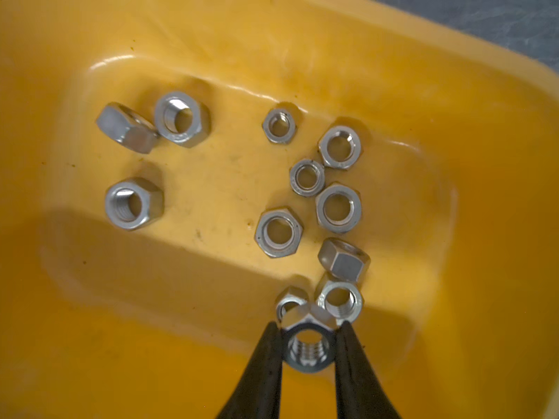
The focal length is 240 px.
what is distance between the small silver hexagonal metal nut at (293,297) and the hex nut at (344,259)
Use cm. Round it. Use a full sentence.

In the real scene, the small silver hexagonal metal nut at (293,297) and the hex nut at (344,259) are separated by 3 cm, point to point.

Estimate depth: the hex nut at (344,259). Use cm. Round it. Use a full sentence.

The hex nut at (344,259) appears at a camera distance of 12 cm.

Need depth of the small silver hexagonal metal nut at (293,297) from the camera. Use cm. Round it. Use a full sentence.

In this image, the depth of the small silver hexagonal metal nut at (293,297) is roughly 13 cm.

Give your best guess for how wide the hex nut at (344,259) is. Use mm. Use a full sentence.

In reality, the hex nut at (344,259) is 25 mm wide.

